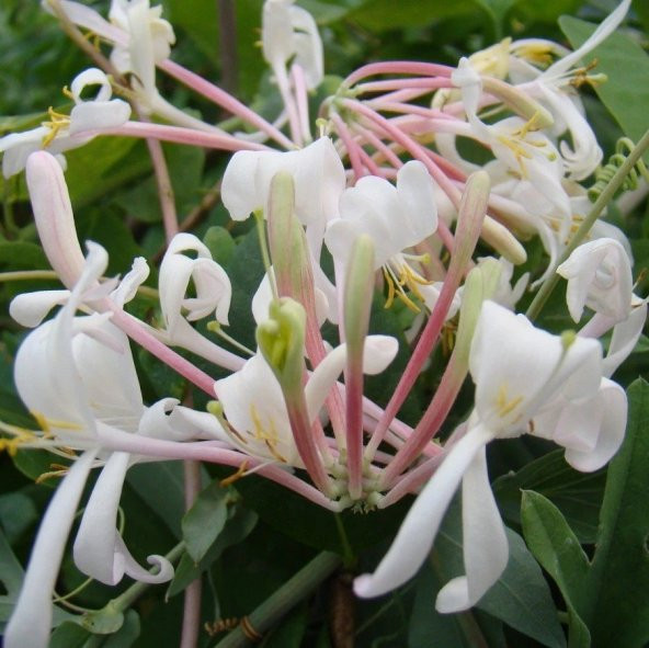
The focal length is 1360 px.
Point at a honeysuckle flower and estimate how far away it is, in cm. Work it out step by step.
Position in the image: (501, 420)
Opposite edges: (374, 595), (573, 337)
Span in the image = sqrt((573 - 374)^2 + (595 - 337)^2) = 326 px
True span ≈ 4.1 cm
Distance = focal length * true span / span in the image = 1360 * 4.1 / 326 = 17.1 cm
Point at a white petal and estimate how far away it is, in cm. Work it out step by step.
Position in the image: (422, 520)
Opposite edges: (369, 597), (481, 428)
Span in the image = sqrt((481 - 369)^2 + (597 - 428)^2) = 203 px
True span ≈ 2.4 cm
Distance = focal length * true span / span in the image = 1360 * 2.4 / 203 = 16.1 cm
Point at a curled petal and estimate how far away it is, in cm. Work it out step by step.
Position in the image: (477, 542)
Opposite edges: (468, 607), (484, 447)
Span in the image = sqrt((484 - 468)^2 + (607 - 447)^2) = 161 px
True span ≈ 2.0 cm
Distance = focal length * true span / span in the image = 1360 * 2.0 / 161 = 16.9 cm
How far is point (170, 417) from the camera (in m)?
0.20
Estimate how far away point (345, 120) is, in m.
0.26
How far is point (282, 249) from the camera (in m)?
0.19
